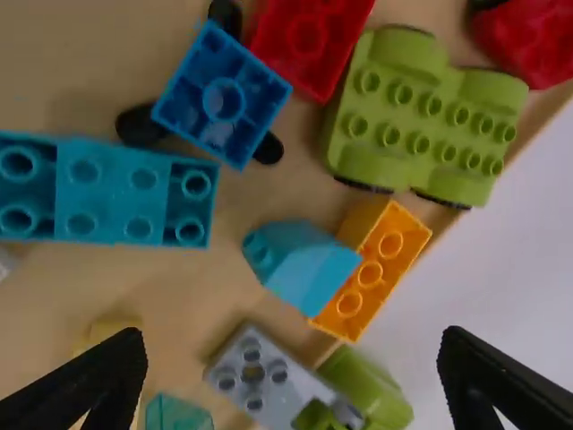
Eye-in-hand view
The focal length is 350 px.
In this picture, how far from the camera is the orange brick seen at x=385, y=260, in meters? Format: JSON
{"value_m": 0.164}
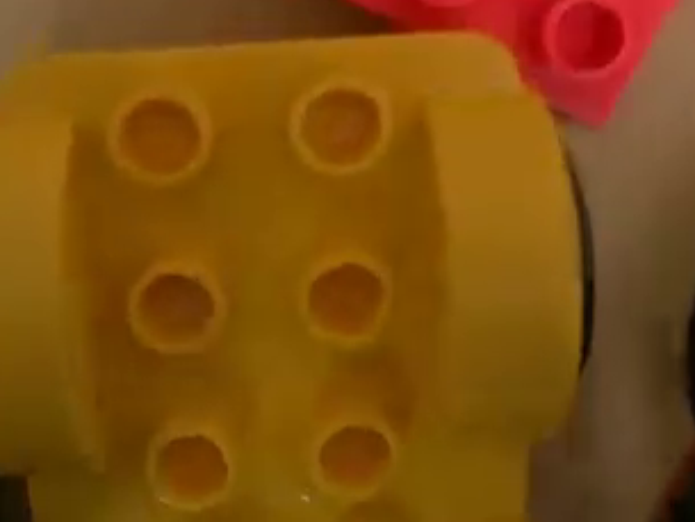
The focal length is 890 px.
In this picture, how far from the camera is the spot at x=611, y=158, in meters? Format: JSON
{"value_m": 0.109}
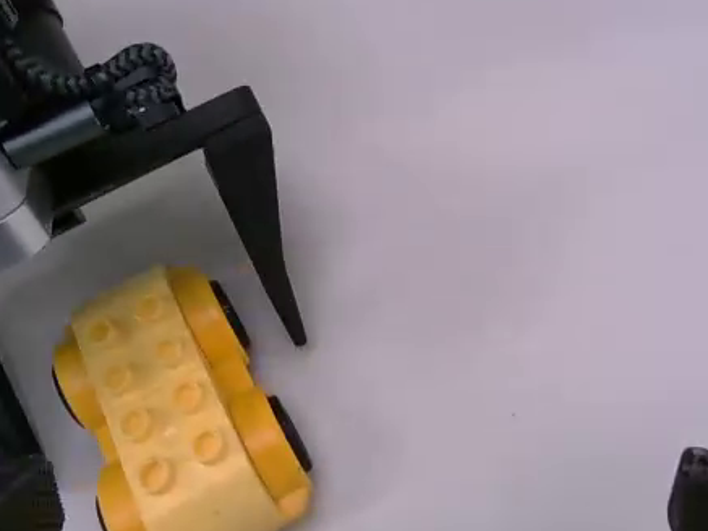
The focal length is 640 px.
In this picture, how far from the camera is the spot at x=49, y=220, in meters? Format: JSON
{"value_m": 0.144}
